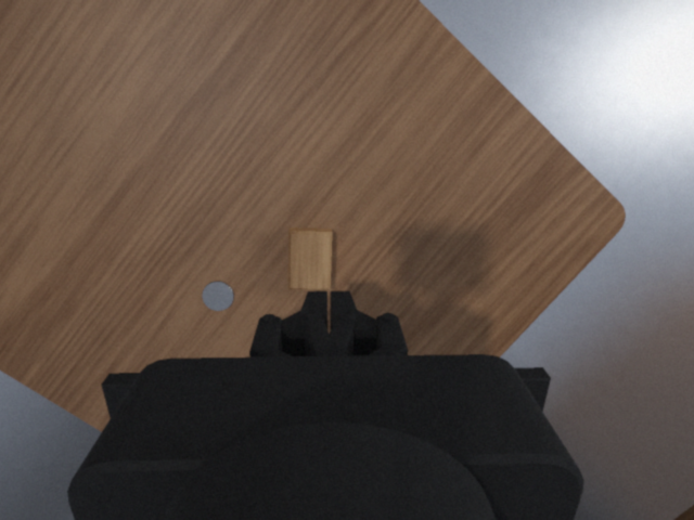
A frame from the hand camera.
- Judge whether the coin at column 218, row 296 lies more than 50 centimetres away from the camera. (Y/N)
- N.
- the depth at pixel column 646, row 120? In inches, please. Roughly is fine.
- I'd estimate 10 inches.
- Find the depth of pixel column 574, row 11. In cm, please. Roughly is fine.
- Around 24 centimetres.
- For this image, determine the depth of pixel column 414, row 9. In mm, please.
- Its depth is about 228 millimetres.
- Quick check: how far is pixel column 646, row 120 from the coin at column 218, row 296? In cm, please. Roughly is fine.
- I get 27 centimetres.
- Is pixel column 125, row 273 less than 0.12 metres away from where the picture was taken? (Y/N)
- N.
